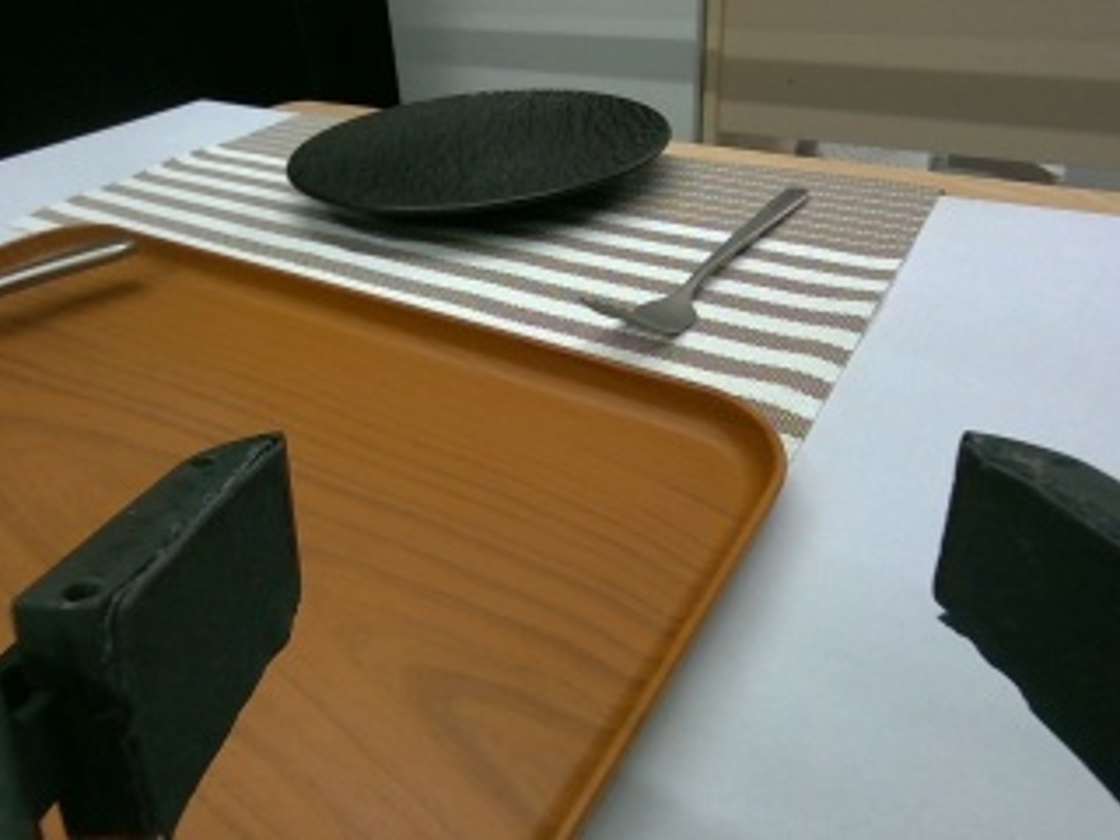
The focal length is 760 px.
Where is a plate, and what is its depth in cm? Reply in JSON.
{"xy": [481, 148], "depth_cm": 44.9}
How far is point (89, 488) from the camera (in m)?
0.226
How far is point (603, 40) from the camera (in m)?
1.455
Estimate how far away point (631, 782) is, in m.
0.146
